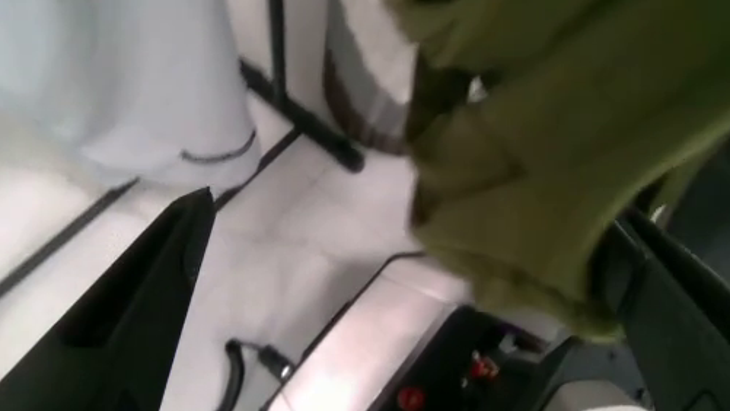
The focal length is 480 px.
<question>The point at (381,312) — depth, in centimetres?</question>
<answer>59.5 centimetres</answer>
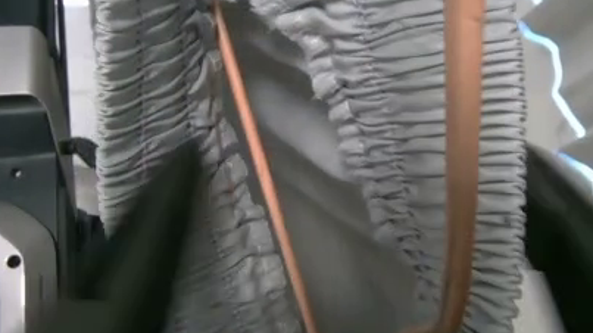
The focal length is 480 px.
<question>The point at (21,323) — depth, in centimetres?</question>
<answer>27.5 centimetres</answer>
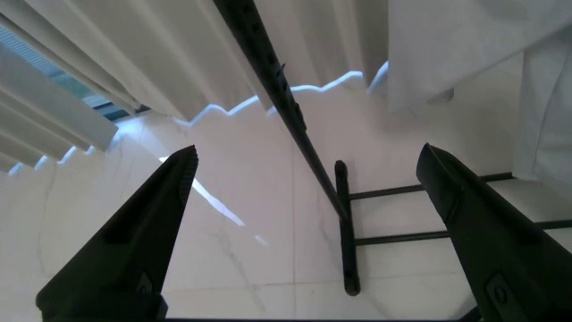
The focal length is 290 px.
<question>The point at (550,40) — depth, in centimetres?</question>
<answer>36.5 centimetres</answer>
